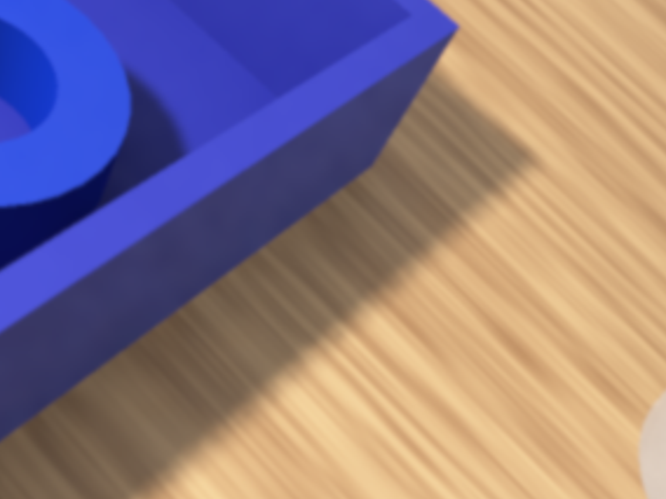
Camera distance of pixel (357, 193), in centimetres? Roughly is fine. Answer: 26
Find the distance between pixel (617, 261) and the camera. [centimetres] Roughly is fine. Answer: 28
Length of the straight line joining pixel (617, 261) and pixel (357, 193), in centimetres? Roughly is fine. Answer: 6
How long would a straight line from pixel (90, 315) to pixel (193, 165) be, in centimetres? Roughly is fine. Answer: 3
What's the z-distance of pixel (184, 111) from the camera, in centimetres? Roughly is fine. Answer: 25
